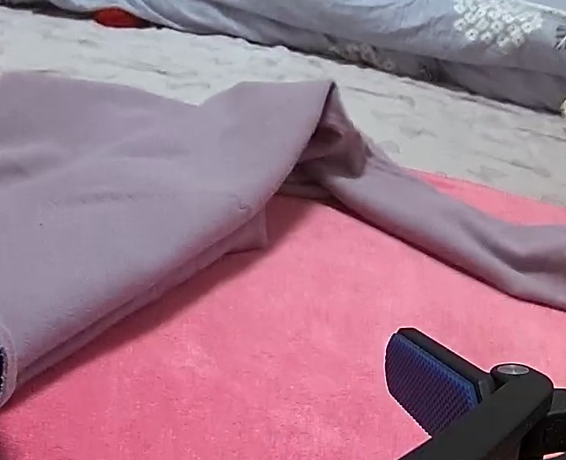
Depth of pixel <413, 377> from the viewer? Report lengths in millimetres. 121 millimetres
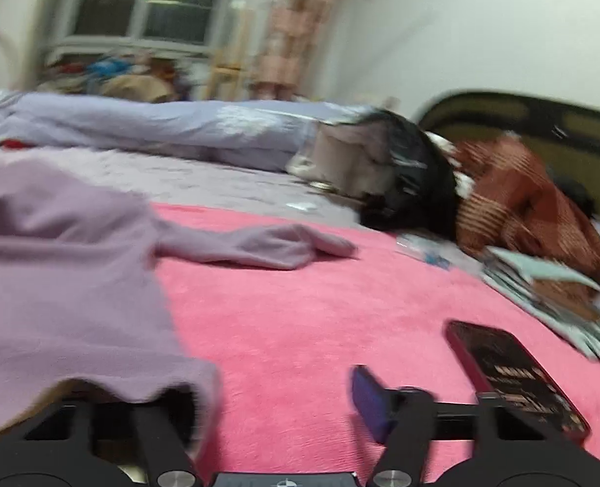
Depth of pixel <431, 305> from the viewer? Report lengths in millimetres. 368 millimetres
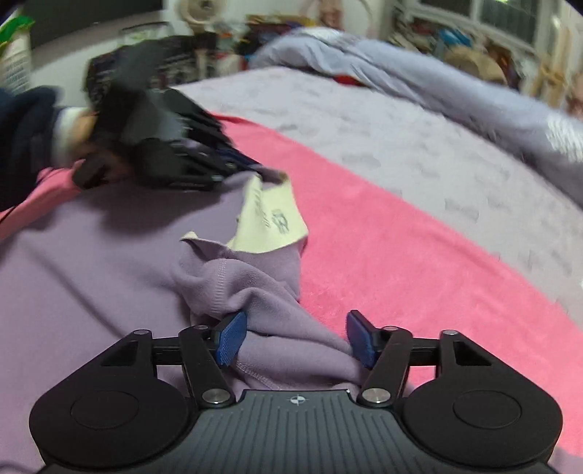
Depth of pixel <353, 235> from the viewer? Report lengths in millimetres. 252 millimetres
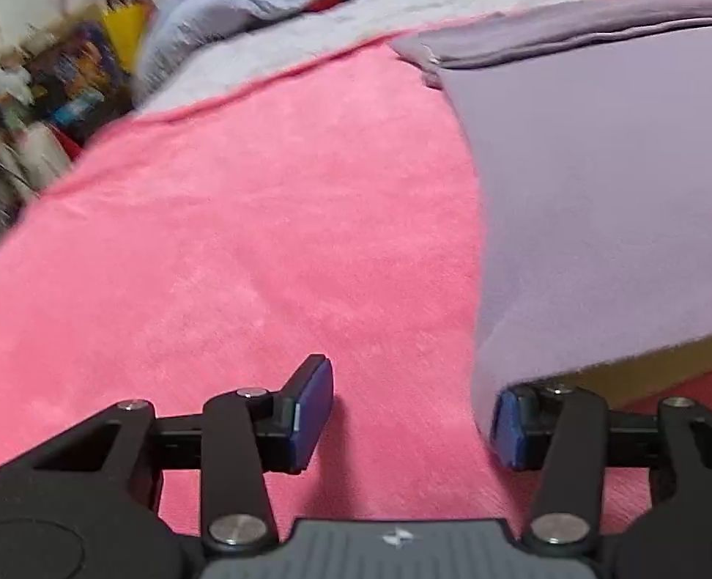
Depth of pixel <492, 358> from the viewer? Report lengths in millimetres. 154 millimetres
